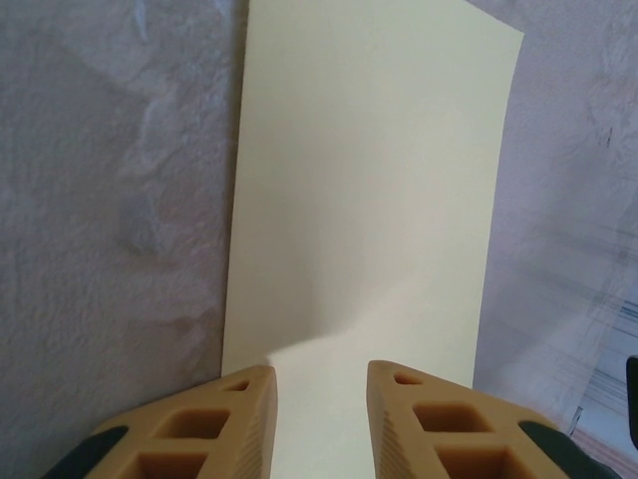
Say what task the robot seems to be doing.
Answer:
The gripper seems to be hovering over a piece of paper, perhaps to pick it up or to work on it, though the exact task isn't clear.
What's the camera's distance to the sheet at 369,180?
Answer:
3.7in
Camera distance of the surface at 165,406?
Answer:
2.8in
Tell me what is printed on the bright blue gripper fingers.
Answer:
The gripper fingers are orange-tan rather than blue, and no printing can be seen on them.
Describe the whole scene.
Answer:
A plain pale yellow sheet lies on a mottled greyish surface with a slight purple tint. Two orange-tan gripper fingers with cut-out openings reach in from the bottom edge, and a soft shadow falls across the sheet. Glare and streaky reflections show on the surface at the right.
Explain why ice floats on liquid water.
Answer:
Ice floats because water expands as it freezes, making ice less dense than liquid water.
